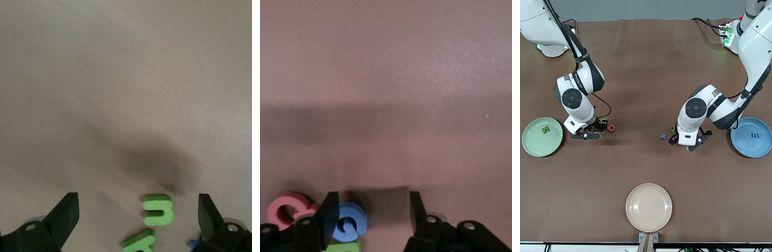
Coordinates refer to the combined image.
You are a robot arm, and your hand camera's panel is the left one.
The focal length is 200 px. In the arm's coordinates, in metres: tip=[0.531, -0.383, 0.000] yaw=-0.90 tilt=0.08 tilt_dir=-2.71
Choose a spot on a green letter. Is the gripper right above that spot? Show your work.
Green letter: at (157, 210)
Where the gripper would land: (139, 200)
Error right in the picture ≈ 0.015 m
Error up in the picture ≈ -0.009 m
Picture right, in the arm's axes = (cos(yaw), sin(yaw)) = (cos(-0.90), sin(-0.90)) = (0.622, -0.783)
Picture up, in the arm's axes = (-sin(yaw), cos(yaw)) = (0.783, 0.622)
Move = error right · picture right + error up · picture up = 0.015 · (0.622, -0.783) + (-0.009) · (0.783, 0.622) = (0.002, -0.017) m
Target = tip + move = (0.531, -0.383) + (0.002, -0.017) = (0.533, -0.400) m
Distance to move = √(0.002² + (-0.017)²) = 0.017 m
Lined up (within 0.02 m)? 0.017 < 0.02, so yes
